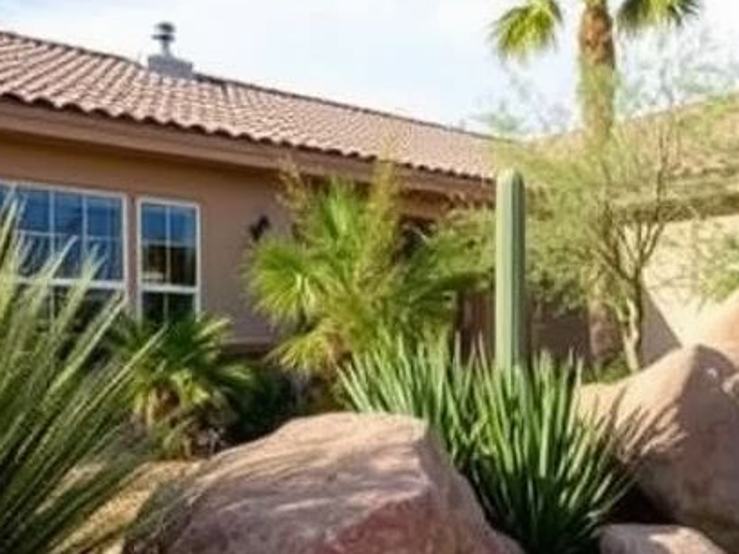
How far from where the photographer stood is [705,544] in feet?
18.8

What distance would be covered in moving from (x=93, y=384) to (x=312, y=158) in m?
9.29

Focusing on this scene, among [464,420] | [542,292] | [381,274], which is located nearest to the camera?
[464,420]

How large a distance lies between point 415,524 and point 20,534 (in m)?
1.64

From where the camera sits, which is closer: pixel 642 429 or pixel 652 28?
pixel 642 429

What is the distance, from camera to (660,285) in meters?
14.7

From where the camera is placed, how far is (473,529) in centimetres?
528

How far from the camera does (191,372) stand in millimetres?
11058

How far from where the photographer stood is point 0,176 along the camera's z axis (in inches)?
461

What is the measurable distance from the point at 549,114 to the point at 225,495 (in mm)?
9500

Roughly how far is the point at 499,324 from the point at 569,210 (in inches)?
214

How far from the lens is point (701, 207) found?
1323 cm

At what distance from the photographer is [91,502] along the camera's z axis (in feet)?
16.1

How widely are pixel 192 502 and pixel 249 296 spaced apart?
342 inches

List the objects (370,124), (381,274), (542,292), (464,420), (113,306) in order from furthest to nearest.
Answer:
(370,124)
(542,292)
(381,274)
(464,420)
(113,306)

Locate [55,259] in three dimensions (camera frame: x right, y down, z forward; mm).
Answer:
(-1365, -70, 5016)

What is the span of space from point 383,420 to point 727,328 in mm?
3256

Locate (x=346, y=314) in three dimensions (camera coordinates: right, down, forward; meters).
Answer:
(-0.22, 0.38, 11.43)

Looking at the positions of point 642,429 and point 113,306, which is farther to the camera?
point 642,429

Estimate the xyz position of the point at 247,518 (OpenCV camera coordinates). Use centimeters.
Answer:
(-52, 103, 480)

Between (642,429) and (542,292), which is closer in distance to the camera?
(642,429)

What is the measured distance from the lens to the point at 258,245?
1350 cm

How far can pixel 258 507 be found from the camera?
4.86 meters
